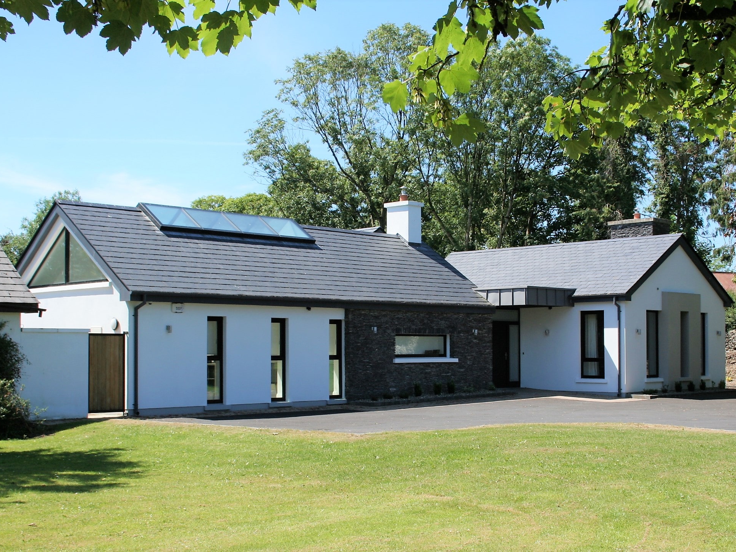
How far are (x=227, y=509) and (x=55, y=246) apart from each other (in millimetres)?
14887

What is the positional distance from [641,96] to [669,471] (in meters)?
5.23

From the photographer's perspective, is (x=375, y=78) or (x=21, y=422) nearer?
(x=21, y=422)

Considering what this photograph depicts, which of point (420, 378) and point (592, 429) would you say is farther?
point (420, 378)

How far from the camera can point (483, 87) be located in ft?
147

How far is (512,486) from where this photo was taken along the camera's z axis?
937 centimetres

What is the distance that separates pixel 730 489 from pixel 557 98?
4818mm

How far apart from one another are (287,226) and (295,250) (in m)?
1.33

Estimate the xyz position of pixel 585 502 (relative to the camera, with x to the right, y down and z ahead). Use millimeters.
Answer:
(2167, 2251, 8452)

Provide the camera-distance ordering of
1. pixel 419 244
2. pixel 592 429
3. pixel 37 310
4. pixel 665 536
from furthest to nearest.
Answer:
pixel 419 244, pixel 37 310, pixel 592 429, pixel 665 536

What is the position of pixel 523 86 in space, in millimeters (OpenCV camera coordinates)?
(8155, -9916, 44655)

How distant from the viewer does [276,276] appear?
21.7 meters

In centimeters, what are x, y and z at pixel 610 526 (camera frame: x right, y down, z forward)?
(213, 220, 746)

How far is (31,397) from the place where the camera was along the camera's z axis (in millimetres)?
17419

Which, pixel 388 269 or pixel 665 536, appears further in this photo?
pixel 388 269

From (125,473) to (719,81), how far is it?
8369 millimetres

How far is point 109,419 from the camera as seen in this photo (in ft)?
57.9

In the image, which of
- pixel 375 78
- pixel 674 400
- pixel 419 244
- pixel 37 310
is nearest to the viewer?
pixel 37 310

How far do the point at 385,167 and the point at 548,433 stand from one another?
110 ft

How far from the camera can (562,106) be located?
22.2 ft

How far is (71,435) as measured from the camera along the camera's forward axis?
606 inches

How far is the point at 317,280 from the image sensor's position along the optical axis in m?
22.4

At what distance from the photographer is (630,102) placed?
6.38 metres
